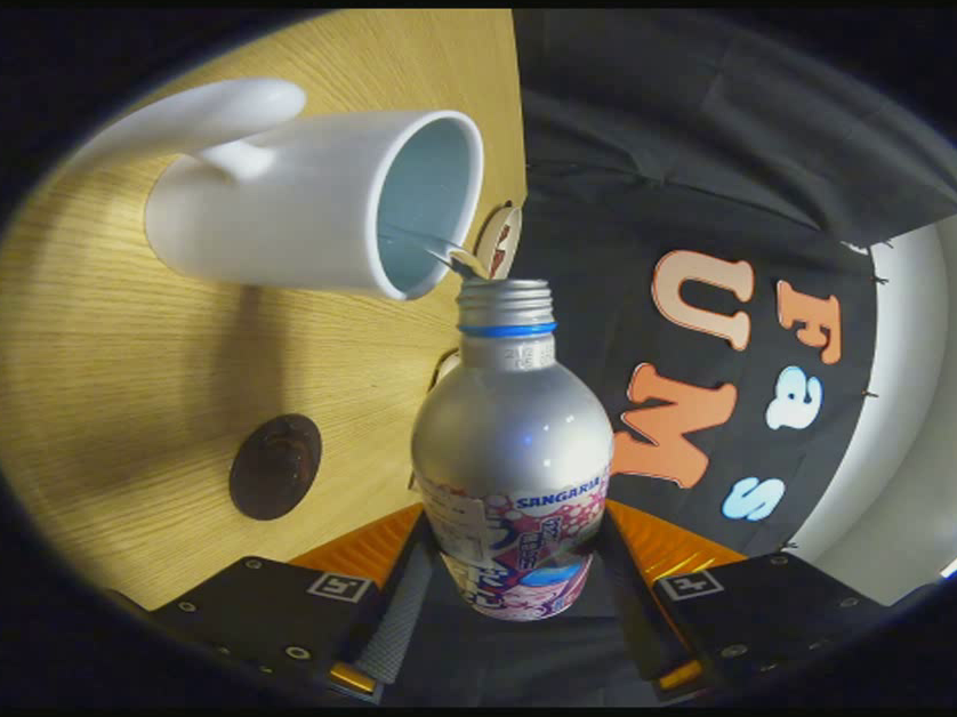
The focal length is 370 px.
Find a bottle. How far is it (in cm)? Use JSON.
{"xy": [512, 450], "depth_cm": 9.7}
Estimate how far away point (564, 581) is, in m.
0.122
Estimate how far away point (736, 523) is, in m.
0.805
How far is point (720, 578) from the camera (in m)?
0.068
